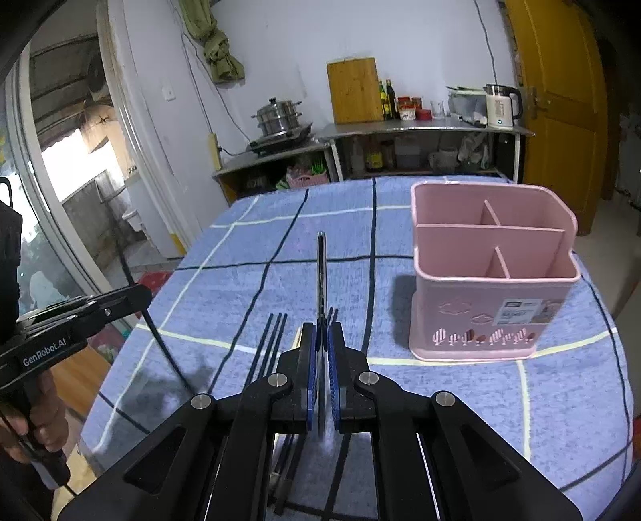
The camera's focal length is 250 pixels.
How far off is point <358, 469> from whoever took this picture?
That's 153 millimeters.

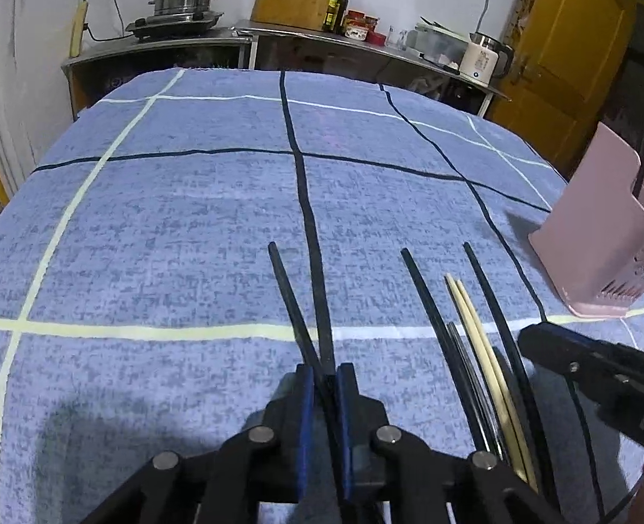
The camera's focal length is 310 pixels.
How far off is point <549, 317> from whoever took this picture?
That's 184 millimeters.

